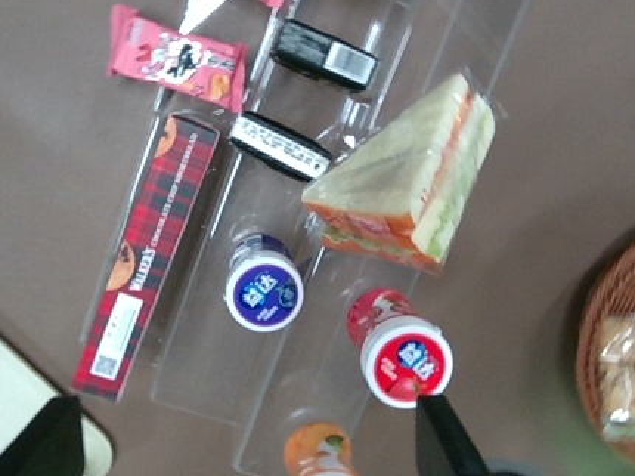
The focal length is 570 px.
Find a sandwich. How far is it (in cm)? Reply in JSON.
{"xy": [390, 203], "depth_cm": 31.2}
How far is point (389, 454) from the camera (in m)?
0.614
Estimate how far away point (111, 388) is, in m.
0.464
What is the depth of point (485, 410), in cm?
61.2
